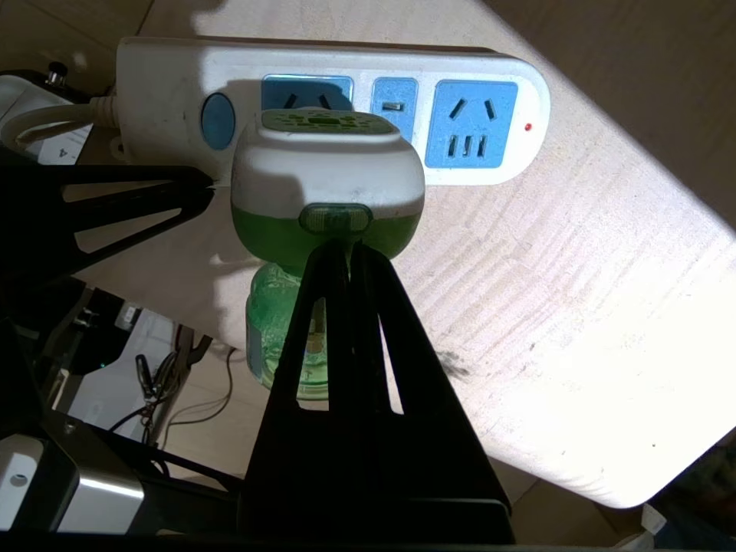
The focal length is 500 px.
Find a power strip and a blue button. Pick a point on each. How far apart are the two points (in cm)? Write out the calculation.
Power strip: at (464, 98), depth ≈ 19.8 cm
Blue button: at (218, 110), depth ≈ 18.4 cm
Offset across the image ≈ 9.6 cm
Depth offset = 19.8 − 18.4 = 1.4 cm
Straight-line distance = √(offset across the image² + depth offset²) = √(9.6² + 1.4²) = 9.7 cm
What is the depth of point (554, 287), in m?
0.285
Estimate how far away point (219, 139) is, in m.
0.189
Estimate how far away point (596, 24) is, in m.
0.226
